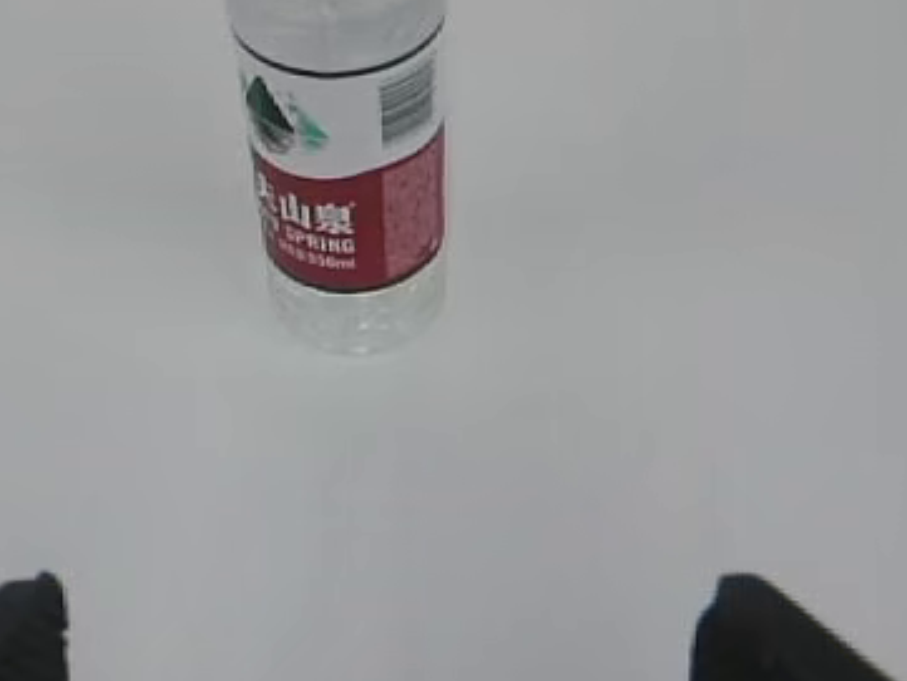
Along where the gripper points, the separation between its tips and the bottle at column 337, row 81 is 240 mm.
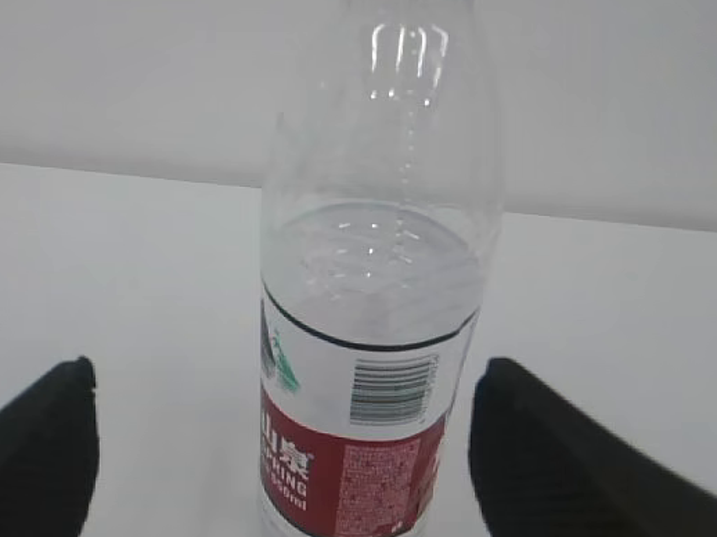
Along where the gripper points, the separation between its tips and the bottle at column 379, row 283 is 46 mm.
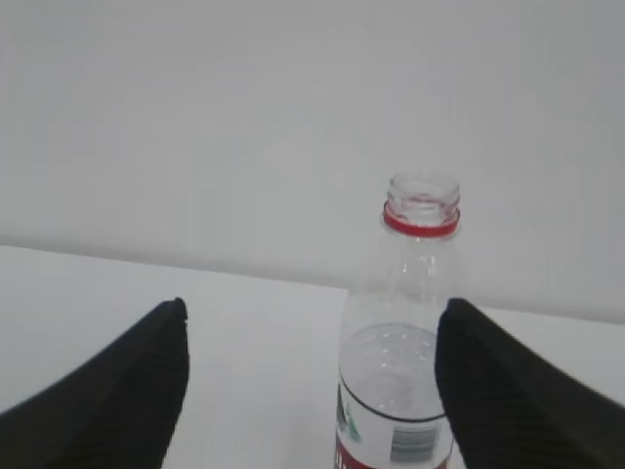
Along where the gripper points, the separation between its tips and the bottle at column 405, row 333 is 69 mm.
